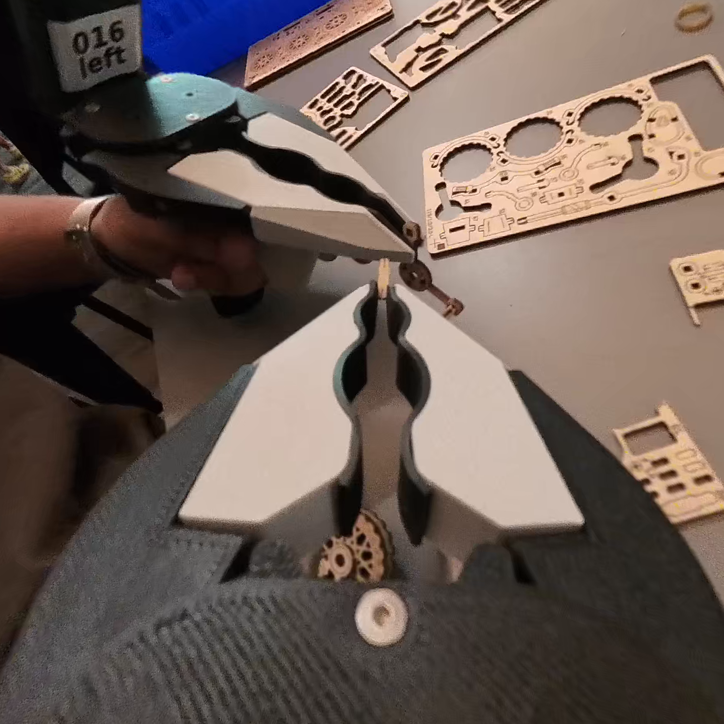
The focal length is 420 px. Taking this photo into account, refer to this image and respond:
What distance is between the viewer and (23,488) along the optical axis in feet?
0.781

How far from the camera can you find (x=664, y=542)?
0.062 m

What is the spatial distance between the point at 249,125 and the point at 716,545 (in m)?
0.243

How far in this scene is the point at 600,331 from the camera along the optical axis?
0.593ft

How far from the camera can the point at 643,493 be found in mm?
68

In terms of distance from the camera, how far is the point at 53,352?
1.315 feet

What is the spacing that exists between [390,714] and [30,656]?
0.140 feet

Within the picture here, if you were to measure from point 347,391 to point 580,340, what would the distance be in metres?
0.130

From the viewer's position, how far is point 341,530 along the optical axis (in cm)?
7.9

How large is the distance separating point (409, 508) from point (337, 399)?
25 mm

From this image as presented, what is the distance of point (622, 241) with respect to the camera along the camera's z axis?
192 mm

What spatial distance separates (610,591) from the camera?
0.057 m

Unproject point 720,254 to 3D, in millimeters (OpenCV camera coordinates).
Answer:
(153, -46, 168)

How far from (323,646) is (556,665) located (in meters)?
0.026

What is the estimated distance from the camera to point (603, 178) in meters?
0.206

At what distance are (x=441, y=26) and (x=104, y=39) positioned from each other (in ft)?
0.902

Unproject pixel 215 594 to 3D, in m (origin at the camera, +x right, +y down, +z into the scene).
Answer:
(-0.017, 0.028, 0.056)

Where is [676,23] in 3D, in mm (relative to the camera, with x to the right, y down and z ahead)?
(190, -204, 226)
